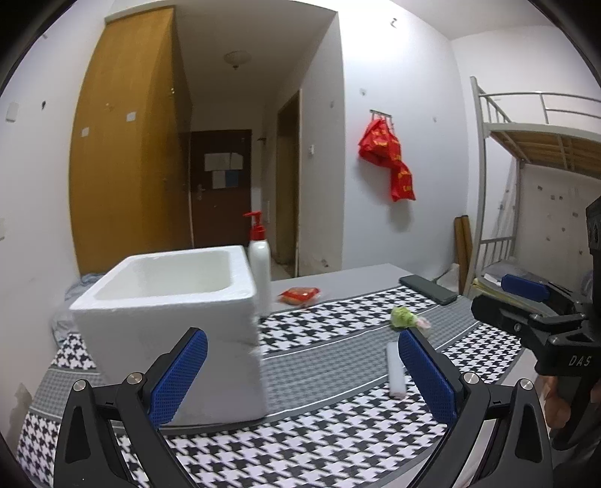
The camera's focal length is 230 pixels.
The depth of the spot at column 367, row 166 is 1.44 m.
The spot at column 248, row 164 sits 3.58 m from the camera.
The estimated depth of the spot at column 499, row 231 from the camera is 1.65 m.
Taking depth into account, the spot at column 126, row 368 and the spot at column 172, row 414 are 0.15 m apart.
